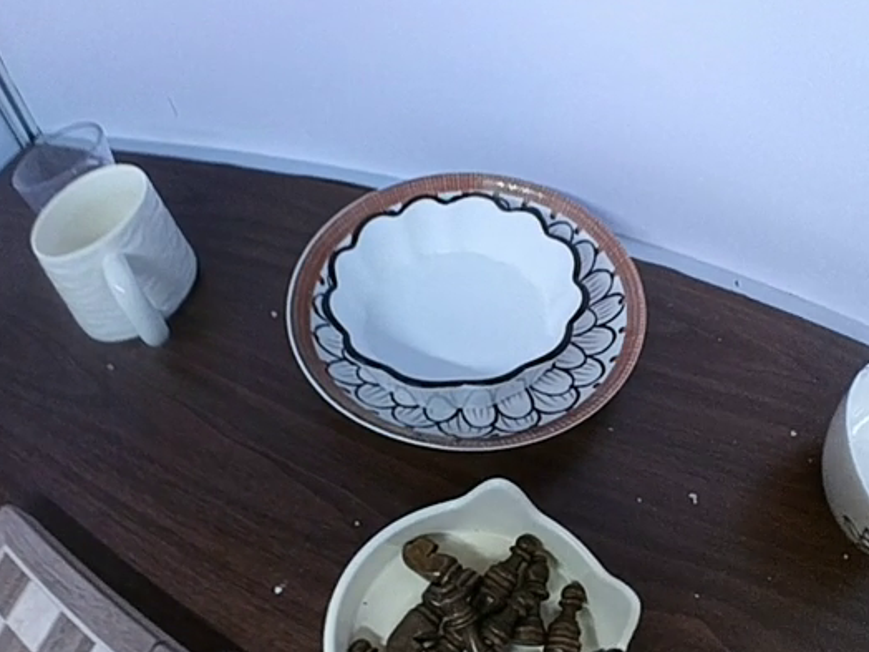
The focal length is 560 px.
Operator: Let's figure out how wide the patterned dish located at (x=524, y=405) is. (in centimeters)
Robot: 20.2
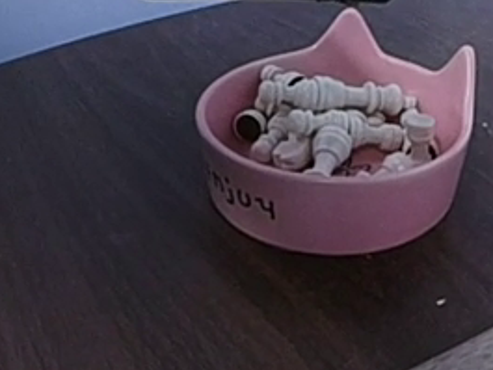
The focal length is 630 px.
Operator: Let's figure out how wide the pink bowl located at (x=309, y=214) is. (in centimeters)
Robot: 12.4
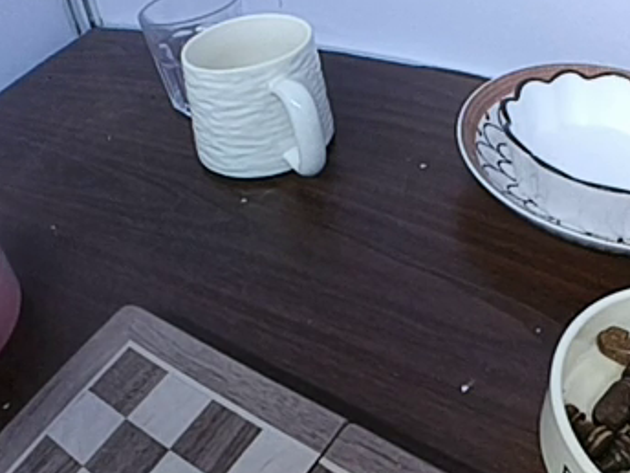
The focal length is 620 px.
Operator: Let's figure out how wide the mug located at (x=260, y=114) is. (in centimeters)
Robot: 8.9
